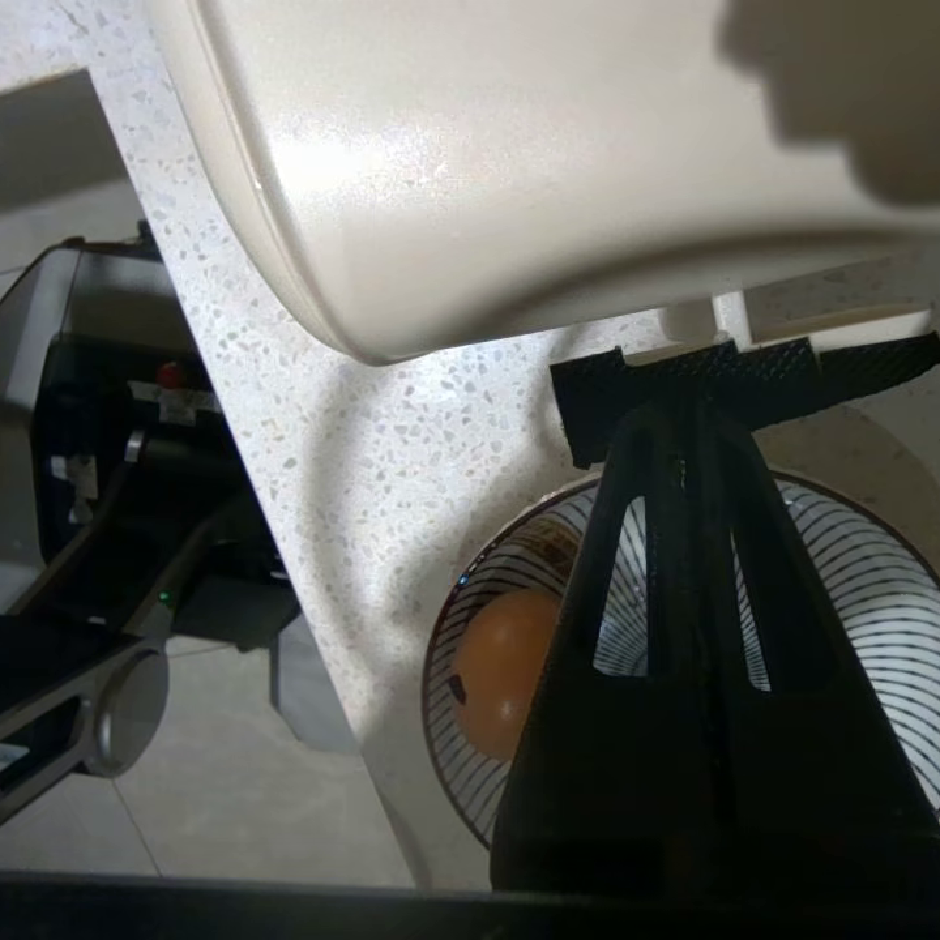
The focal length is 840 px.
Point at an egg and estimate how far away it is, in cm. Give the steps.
Pixel: (496, 673)
Opposite edges: (472, 744), (523, 589)
Apparent size = √((523 - 472)² + (744 - 589)²) = 163 px
True size ≈ 5.1 cm
Depth = focal length × true size / apparent size = 840 × 5.1 / 163 = 26.3 cm
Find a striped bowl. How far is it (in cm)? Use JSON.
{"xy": [908, 627], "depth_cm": 26.0}
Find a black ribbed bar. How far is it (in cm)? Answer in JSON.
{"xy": [868, 366], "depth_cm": 12.5}
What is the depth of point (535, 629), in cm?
26.5
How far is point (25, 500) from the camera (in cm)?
90.8
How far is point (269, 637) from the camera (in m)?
1.08
